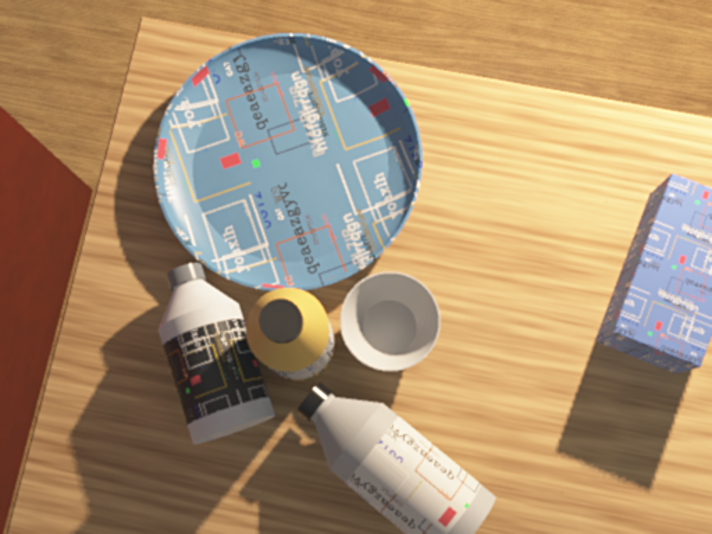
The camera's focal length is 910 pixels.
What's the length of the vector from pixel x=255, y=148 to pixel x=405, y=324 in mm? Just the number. 204
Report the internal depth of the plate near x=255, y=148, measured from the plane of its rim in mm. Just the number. 21
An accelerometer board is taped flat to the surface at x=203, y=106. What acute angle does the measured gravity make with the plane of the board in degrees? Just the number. 66
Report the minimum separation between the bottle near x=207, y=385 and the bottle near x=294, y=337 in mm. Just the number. 4
